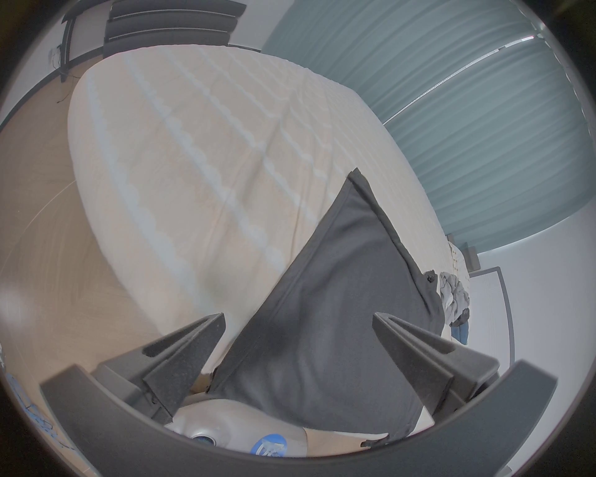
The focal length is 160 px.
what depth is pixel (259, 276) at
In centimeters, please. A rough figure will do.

14

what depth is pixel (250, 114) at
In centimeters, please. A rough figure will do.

20

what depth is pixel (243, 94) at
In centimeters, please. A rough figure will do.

20

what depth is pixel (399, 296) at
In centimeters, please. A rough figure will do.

28

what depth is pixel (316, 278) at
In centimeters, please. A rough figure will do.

18

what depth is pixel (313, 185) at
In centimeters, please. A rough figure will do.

22

